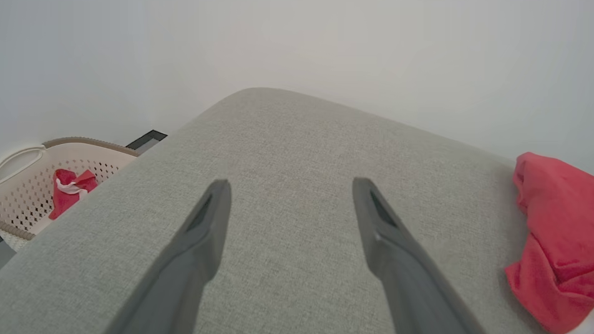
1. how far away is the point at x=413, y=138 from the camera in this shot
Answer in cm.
approximately 39.2 cm
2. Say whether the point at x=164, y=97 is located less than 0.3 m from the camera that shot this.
nope
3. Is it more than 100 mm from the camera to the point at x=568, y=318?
yep
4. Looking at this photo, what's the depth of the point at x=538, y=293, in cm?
approximately 23.0 cm
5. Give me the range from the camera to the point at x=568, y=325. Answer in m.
approximately 0.214 m
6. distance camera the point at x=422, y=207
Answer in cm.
approximately 30.2 cm
